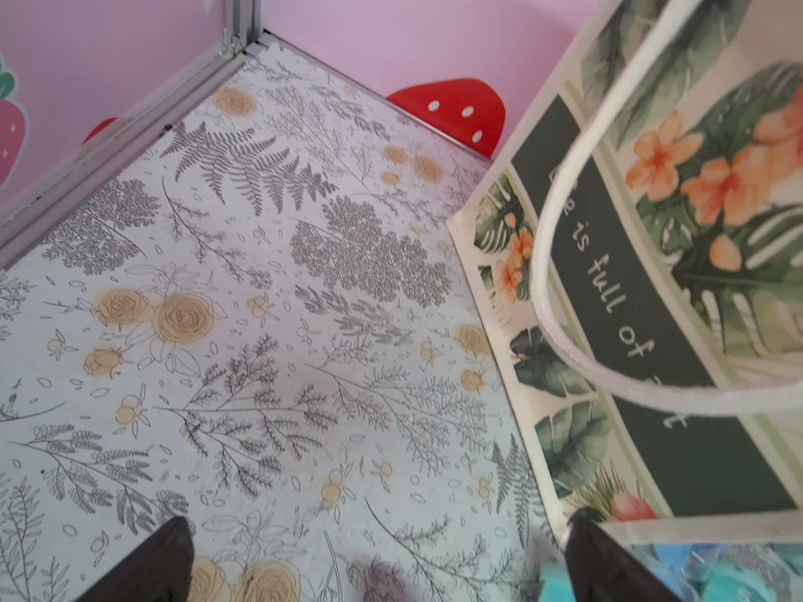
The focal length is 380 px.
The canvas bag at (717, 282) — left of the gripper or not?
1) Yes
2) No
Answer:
2)
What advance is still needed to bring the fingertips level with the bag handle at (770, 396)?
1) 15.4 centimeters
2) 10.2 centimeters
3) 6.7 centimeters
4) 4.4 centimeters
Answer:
3)
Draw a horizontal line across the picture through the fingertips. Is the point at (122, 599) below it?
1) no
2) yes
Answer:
2)
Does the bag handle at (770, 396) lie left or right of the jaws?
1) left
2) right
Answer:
2)
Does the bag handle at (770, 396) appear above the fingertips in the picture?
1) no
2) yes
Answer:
2)
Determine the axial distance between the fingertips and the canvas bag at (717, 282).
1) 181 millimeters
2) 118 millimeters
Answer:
2)
